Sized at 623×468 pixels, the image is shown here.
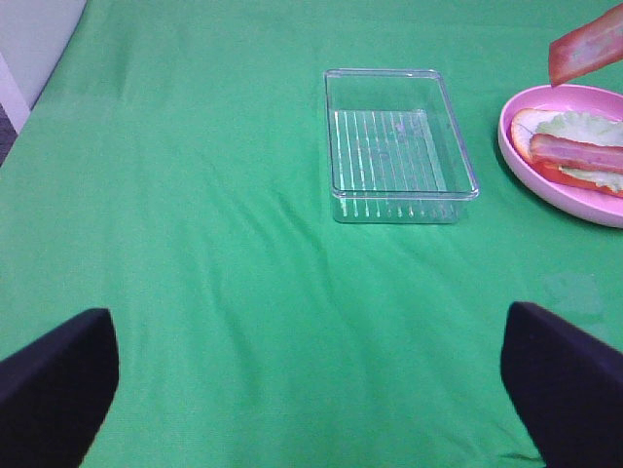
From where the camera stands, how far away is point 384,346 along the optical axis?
15.26 inches

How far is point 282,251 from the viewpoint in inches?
17.42

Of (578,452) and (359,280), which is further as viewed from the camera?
(359,280)

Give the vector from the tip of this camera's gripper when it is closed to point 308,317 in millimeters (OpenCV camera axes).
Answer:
(-1, 56, 280)

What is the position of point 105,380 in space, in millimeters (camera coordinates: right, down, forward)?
(-48, 39, 113)

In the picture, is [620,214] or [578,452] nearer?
[578,452]

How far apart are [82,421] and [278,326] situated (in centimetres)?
29.6

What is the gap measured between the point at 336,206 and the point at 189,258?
146 mm

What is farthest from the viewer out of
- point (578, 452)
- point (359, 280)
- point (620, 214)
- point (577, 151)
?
point (577, 151)

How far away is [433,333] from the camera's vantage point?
396 mm

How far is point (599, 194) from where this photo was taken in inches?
19.15

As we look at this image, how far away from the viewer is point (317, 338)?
389 millimetres

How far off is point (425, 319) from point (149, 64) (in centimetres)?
46.3

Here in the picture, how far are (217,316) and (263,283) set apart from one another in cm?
4.8

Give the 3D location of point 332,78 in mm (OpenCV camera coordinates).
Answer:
(26, -154, 554)

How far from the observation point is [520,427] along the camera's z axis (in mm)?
352

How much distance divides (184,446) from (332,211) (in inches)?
9.47

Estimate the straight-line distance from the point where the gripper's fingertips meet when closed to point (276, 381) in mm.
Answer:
264

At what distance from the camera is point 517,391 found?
11.5cm

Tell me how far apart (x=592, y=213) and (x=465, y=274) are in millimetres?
141

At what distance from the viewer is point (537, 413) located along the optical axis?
0.106 meters

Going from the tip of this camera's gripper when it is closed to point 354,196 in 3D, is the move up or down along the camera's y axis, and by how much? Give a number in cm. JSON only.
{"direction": "up", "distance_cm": 4.6}

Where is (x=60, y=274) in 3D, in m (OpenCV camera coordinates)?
(-0.214, 0.053, 0.416)

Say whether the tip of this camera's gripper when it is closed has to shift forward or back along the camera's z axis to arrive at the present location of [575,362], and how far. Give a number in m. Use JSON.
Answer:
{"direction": "back", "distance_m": 0.028}

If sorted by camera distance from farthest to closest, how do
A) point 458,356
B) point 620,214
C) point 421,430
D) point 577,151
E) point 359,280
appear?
1. point 577,151
2. point 620,214
3. point 359,280
4. point 458,356
5. point 421,430

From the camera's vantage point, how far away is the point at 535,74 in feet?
2.111

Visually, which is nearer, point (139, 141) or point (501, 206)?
point (501, 206)
